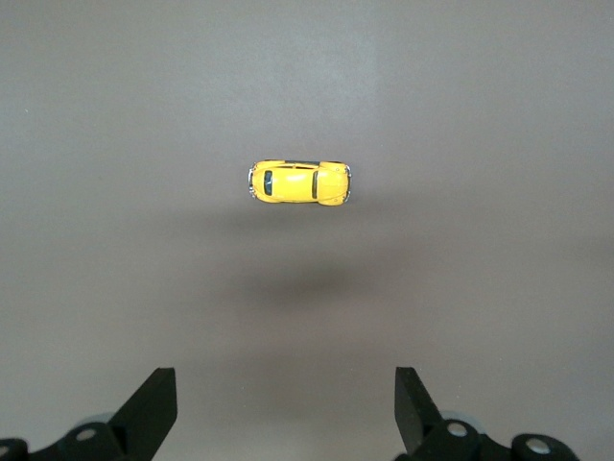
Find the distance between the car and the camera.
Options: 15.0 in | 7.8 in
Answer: 15.0 in
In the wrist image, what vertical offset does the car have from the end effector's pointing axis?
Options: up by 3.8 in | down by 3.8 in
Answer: up by 3.8 in
